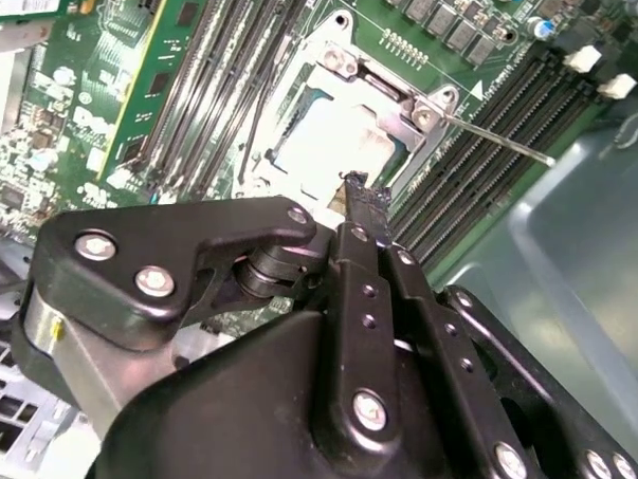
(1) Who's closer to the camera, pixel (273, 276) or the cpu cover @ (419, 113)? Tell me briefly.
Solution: It looks like pixel (273, 276) is nearer.
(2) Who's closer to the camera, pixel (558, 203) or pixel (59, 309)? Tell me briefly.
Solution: It looks like pixel (59, 309) is nearer.
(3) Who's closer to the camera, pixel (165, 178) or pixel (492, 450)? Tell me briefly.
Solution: It looks like pixel (492, 450) is nearer.
